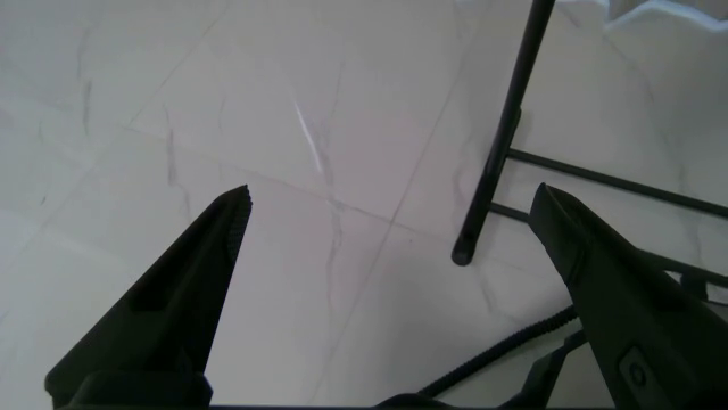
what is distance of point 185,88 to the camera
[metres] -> 1.038 meters.
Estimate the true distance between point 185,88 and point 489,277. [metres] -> Approximately 0.937 meters.
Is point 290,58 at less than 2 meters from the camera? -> yes
